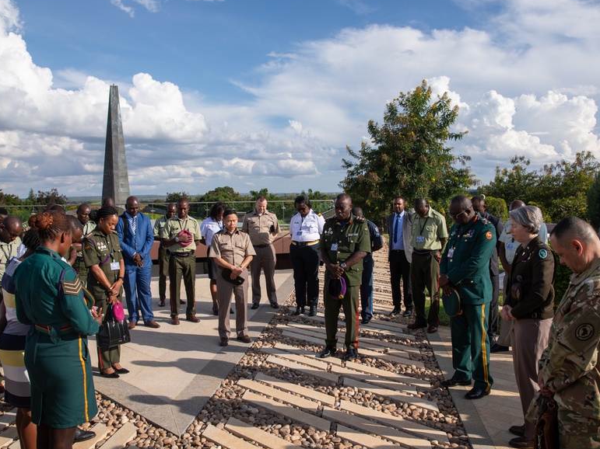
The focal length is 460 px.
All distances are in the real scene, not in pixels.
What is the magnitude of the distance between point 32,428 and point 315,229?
513 centimetres

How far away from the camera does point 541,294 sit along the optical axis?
3.42 meters

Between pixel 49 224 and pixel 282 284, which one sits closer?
pixel 49 224

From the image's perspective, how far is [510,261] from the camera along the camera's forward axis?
17.8ft

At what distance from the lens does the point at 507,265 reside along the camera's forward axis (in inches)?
206

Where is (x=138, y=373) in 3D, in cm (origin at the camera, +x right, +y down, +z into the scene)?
(-179, 165, 503)

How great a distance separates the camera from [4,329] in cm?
313

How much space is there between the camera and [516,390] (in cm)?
452

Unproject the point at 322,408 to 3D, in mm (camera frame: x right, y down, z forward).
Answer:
(211, 1725, 4208)

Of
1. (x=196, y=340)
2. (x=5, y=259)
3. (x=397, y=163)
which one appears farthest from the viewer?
(x=397, y=163)

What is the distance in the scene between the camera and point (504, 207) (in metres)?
17.7

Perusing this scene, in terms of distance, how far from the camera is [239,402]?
4.35m

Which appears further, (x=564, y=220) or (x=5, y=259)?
(x=5, y=259)

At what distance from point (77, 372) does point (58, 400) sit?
0.58 ft

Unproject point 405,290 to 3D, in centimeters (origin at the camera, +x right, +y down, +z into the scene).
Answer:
(176, 110, 758)

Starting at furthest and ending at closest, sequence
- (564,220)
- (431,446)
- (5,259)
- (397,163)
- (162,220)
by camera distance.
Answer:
(397,163), (162,220), (5,259), (431,446), (564,220)

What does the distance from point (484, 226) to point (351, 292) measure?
169 cm

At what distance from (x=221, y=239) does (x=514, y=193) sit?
21116mm

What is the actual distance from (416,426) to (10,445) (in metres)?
3.32

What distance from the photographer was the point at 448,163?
14818 mm

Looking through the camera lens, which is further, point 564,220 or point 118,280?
point 118,280

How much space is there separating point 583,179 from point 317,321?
1965 centimetres

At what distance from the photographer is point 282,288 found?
967cm
